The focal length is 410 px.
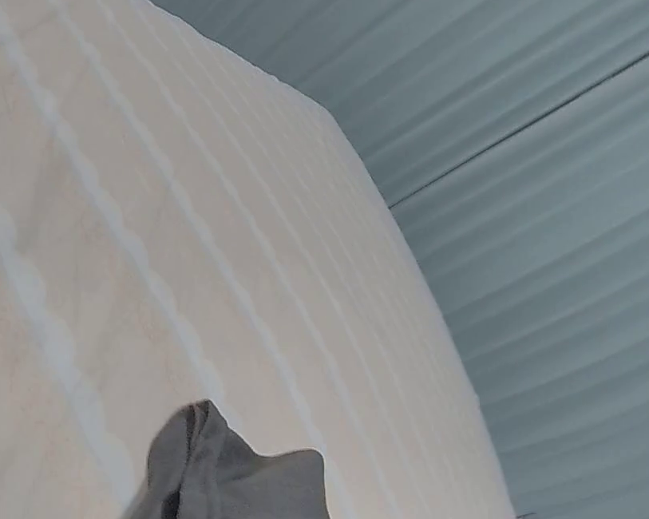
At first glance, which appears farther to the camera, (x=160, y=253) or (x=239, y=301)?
(x=239, y=301)

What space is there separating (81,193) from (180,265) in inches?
2.86

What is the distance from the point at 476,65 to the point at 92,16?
4.339 ft

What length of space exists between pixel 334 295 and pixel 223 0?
1.597m

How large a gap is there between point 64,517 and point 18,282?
96mm

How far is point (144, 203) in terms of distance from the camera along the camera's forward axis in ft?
0.781

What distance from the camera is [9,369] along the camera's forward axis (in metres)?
0.113

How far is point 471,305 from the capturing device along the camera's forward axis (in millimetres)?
1471

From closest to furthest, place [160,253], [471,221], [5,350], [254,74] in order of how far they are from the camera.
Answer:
1. [5,350]
2. [160,253]
3. [254,74]
4. [471,221]

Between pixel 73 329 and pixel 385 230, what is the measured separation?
888mm

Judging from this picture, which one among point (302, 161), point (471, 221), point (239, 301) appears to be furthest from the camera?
point (471, 221)

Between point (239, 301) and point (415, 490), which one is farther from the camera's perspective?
point (415, 490)

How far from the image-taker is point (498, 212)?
141.3 cm

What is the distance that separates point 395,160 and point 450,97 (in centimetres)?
27.4

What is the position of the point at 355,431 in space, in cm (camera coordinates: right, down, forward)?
(3.2, 14.1, 34.1)

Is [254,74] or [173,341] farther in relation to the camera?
[254,74]

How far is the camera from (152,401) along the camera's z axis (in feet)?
0.546

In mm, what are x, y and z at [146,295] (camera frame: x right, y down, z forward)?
(-89, 17, 198)

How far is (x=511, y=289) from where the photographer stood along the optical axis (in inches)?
56.37

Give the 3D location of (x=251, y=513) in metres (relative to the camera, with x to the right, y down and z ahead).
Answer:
(-0.024, 0.107, 0.154)

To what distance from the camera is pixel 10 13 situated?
0.720ft

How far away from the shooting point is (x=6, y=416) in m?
0.103

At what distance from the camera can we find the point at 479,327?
147.1cm
